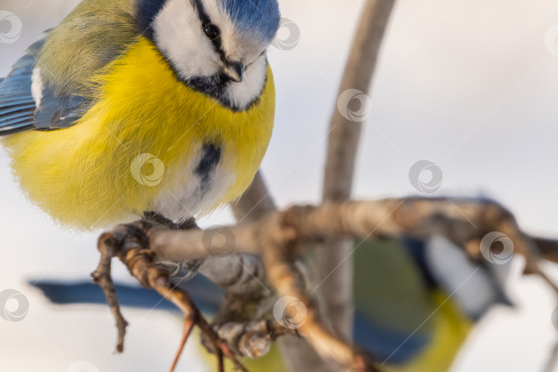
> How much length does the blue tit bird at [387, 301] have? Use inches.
4.4
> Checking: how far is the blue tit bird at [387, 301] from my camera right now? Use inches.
10.1
